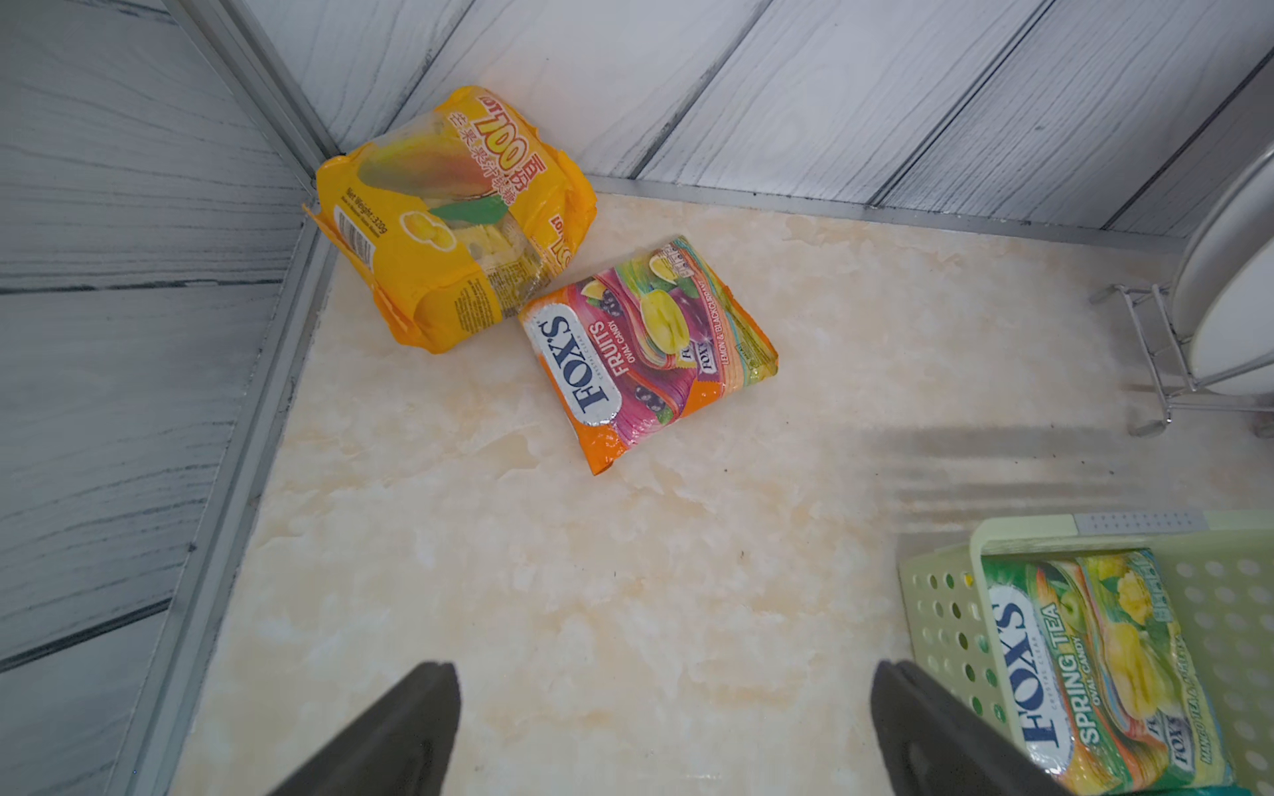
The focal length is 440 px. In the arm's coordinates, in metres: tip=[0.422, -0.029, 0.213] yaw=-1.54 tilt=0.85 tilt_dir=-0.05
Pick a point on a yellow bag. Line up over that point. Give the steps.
Yellow bag: pixel (458, 211)
Going straight down, the gripper lands at: (623, 631)
Error right in the picture ≈ -0.121 m
Error up in the picture ≈ 0.254 m
Picture right, in the arm's axes = (cos(yaw), sin(yaw)) = (cos(-1.54), sin(-1.54)) = (0.031, -1.000)
Picture up, in the arm's axes = (-sin(yaw), cos(yaw)) = (1.000, 0.031)
Move = error right × picture right + error up × picture up = -0.121 × (0.031, -1.000) + 0.254 × (1.000, 0.031) = (0.250, 0.129) m
Target = tip + move = (0.422, -0.029) + (0.250, 0.129) = (0.672, 0.100) m
Distance to move = √(0.250² + 0.129²) = 0.281 m
Lined up before moving (within 0.02 m)? 0.281 ≥ 0.02, so no
